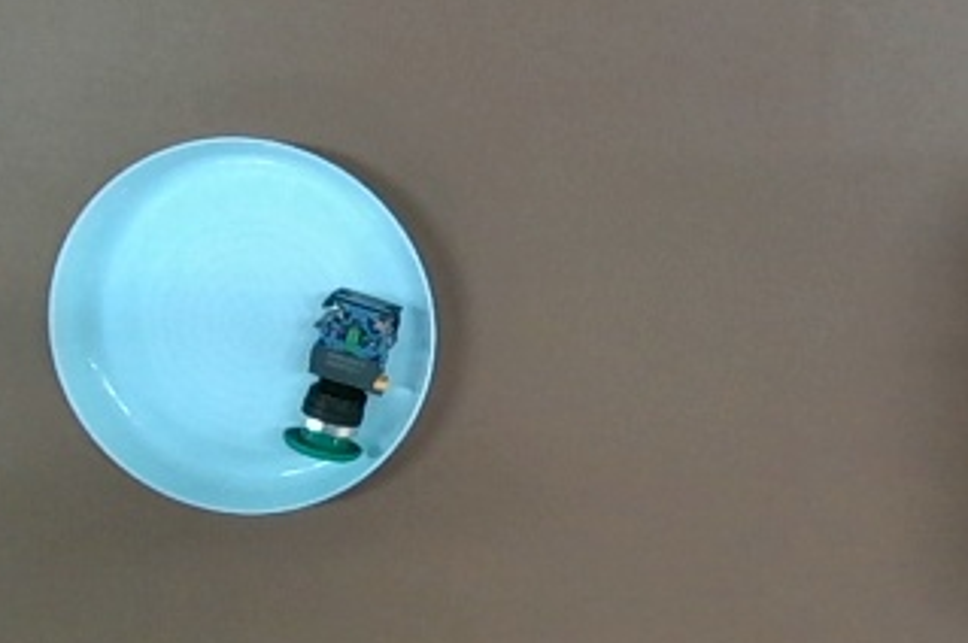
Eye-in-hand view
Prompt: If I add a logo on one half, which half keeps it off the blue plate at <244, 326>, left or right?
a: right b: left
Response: a

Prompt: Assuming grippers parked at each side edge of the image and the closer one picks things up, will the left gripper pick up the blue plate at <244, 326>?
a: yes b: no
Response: a

